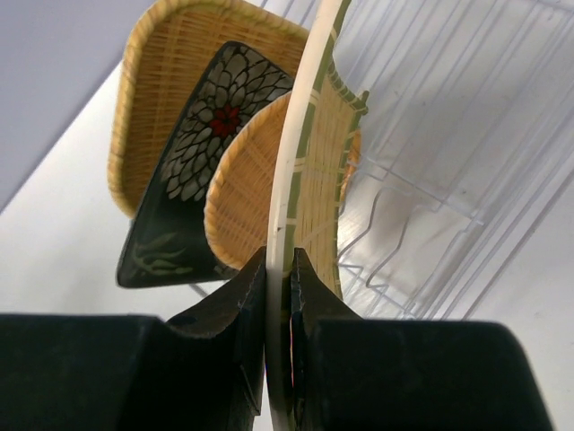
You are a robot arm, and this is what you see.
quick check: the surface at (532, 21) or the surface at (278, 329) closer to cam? surface at (278, 329)
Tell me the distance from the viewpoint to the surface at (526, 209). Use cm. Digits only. 32.6
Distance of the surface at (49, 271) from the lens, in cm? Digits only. 58.4
